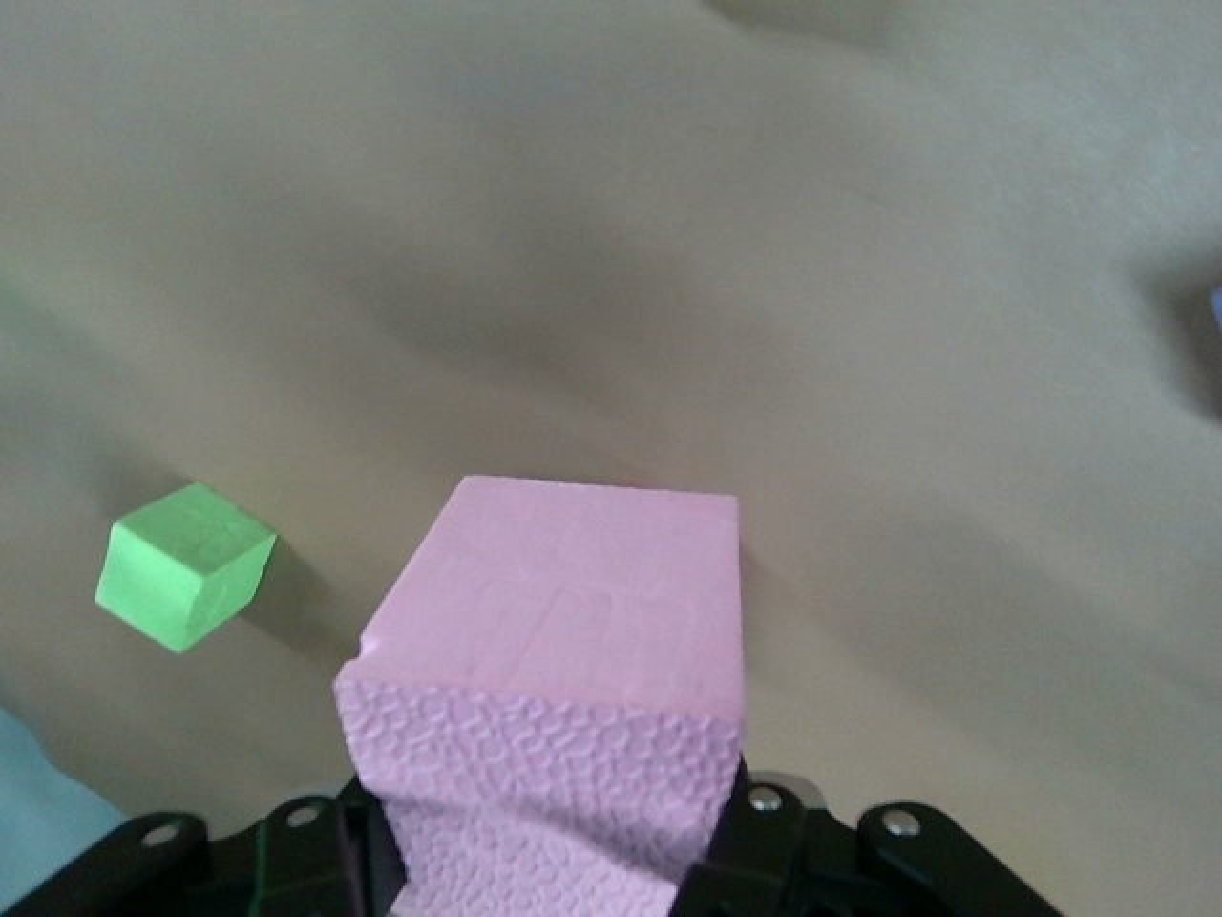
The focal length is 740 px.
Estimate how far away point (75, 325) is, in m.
0.428
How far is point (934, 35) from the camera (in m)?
0.238
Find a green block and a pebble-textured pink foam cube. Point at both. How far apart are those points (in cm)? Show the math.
Green block: pixel (188, 554), depth ≈ 39.6 cm
Pebble-textured pink foam cube: pixel (541, 696), depth ≈ 11.2 cm
Offset across the image ≈ 22.0 cm
Depth offset = 39.6 − 11.2 = 28.4 cm
Distance = √(offset across the image² + depth offset²) = √(22.0² + 28.4²) = 35.9 cm
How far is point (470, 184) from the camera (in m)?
0.311
